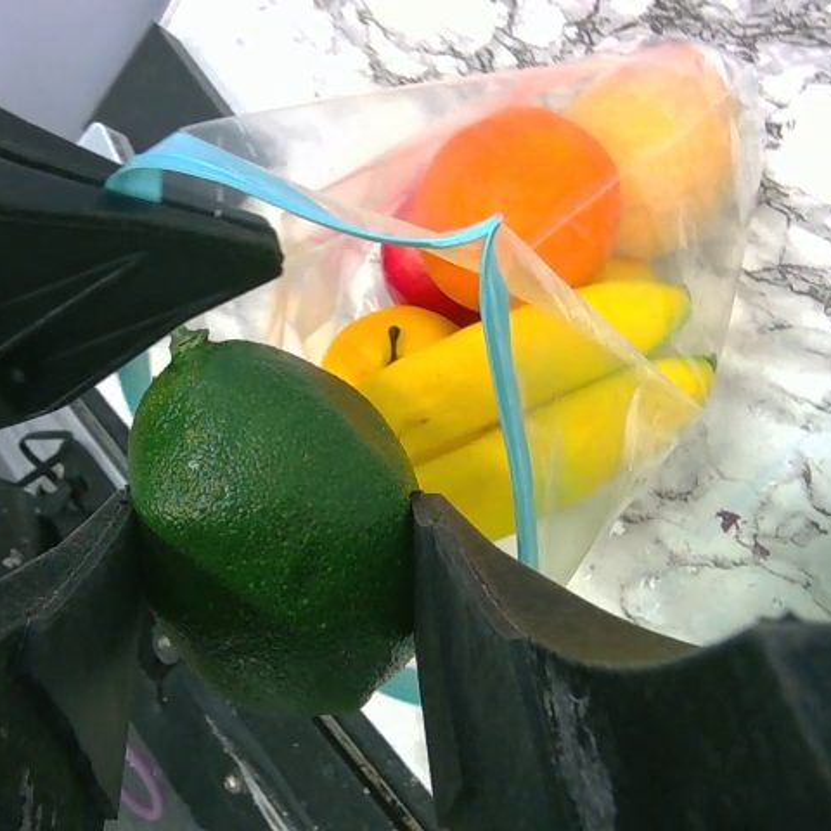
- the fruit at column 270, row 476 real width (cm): 5.0
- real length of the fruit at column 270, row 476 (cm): 7.1
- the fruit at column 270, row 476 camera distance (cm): 12.1
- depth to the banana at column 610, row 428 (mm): 223
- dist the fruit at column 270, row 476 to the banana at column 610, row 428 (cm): 14.6
